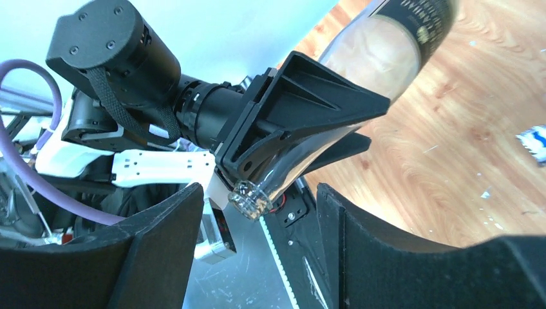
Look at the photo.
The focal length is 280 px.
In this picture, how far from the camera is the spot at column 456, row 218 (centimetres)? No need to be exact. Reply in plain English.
Looking through the camera, the spot at column 456, row 218 is about 39 cm away.

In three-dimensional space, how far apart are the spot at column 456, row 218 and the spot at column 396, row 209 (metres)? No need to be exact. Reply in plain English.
The 3D distance between the spot at column 456, row 218 and the spot at column 396, row 209 comes to 0.08 m.

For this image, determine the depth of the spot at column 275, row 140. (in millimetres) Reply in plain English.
From the lens, the spot at column 275, row 140 is about 181 mm away.

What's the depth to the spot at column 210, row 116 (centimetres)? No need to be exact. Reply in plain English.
In camera coordinates, the spot at column 210, row 116 has a depth of 22 cm.

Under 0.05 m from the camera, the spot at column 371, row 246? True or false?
false

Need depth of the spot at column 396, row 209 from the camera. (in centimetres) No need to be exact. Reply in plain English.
The spot at column 396, row 209 lies at roughly 44 cm from the camera.

